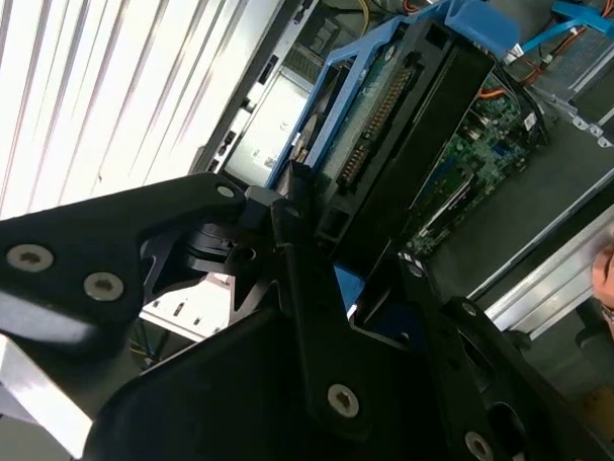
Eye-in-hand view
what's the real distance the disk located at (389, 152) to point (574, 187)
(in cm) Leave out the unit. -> 38.9
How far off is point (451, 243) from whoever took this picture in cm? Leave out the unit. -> 57.7
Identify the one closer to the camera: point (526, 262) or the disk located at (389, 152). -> disk located at (389, 152)
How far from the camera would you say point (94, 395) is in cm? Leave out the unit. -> 6.1
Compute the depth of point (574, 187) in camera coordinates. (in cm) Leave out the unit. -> 40.9
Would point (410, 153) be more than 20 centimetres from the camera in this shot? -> No.
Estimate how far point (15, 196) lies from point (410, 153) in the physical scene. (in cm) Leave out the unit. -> 69.3
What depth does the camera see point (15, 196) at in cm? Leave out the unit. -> 61.2
